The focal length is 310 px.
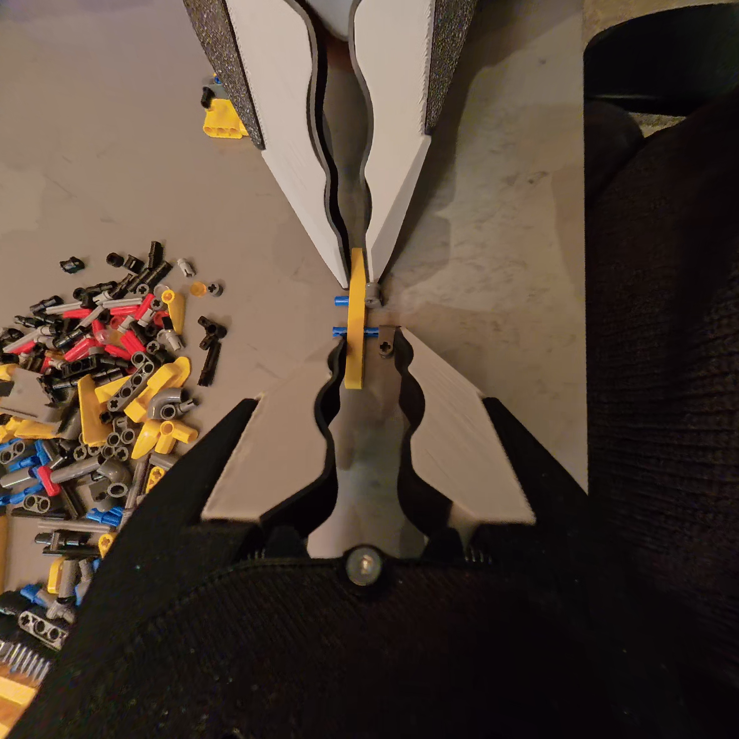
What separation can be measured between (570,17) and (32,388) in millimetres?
353

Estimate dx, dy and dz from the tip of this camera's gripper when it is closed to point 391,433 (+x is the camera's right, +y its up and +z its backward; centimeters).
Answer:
(1.0, -4.5, 0.6)

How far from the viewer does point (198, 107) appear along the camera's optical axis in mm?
192

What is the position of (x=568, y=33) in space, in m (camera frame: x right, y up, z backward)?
(0.109, 0.184, -0.170)

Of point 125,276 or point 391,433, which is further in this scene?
point 125,276

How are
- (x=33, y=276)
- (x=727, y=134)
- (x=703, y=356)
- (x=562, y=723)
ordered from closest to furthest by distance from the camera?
(x=562, y=723)
(x=703, y=356)
(x=727, y=134)
(x=33, y=276)

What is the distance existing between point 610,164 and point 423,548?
0.291m

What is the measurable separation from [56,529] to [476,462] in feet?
0.685

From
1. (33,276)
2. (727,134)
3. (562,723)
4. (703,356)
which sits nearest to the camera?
(562,723)

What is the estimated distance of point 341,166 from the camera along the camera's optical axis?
0.174 meters

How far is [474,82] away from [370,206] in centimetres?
11.7

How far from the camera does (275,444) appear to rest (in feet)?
0.261

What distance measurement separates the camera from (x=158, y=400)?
0.153 meters

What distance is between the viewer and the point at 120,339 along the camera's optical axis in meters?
0.167

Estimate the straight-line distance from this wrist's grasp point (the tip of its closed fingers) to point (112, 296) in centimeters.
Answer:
14.5

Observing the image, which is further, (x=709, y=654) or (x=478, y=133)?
(x=478, y=133)

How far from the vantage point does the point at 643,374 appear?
0.136 m

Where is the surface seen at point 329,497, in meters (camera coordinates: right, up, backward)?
(-0.009, -0.030, -0.072)

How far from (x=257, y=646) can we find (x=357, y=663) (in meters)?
0.014

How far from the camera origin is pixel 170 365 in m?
0.159

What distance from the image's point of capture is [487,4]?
0.586 feet

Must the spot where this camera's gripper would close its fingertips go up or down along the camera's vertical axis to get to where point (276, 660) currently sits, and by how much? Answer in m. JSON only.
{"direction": "down", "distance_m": 0.054}

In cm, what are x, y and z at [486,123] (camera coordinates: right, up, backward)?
(6.3, 13.3, -16.7)

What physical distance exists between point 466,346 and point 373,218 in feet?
0.236

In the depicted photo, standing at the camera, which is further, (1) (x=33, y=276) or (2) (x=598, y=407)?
(1) (x=33, y=276)

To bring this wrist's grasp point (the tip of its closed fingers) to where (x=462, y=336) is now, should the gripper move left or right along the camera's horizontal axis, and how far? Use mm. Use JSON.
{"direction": "right", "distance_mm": 45}

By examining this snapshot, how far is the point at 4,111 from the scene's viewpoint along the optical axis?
209 millimetres
